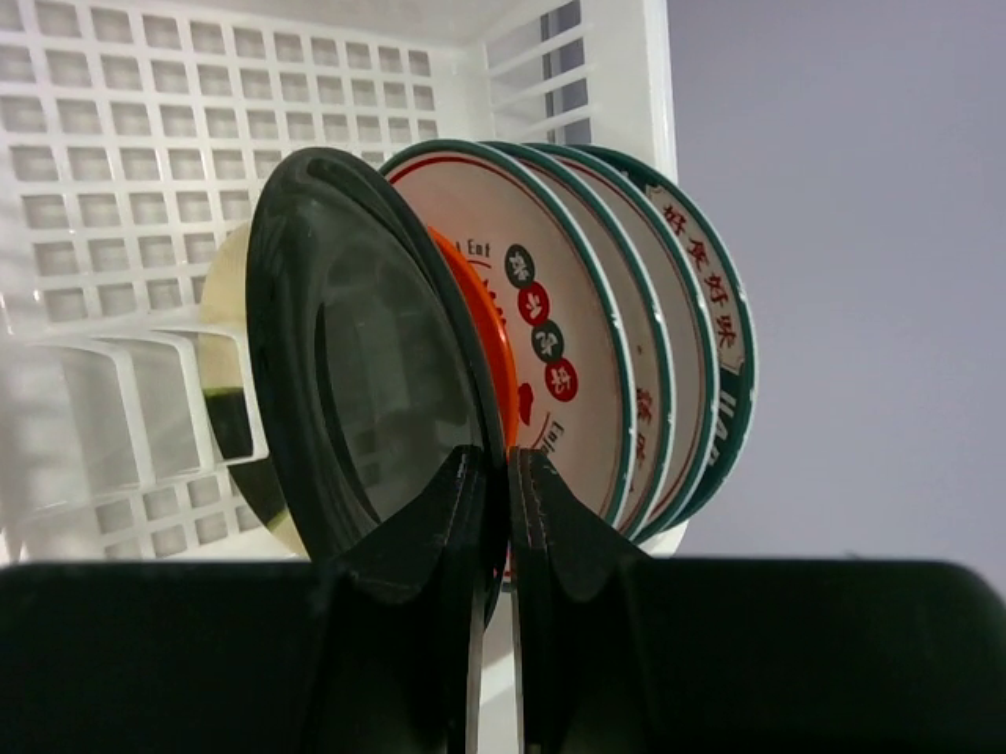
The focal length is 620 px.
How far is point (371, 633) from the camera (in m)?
0.043
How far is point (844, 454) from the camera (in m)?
0.372
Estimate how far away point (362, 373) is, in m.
0.189
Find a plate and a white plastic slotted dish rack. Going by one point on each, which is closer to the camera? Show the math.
Plate: at (500, 215), depth ≈ 24.6 cm
White plastic slotted dish rack: at (151, 113), depth ≈ 28.3 cm
Comparison: 24.6 < 28.3
Answer: plate
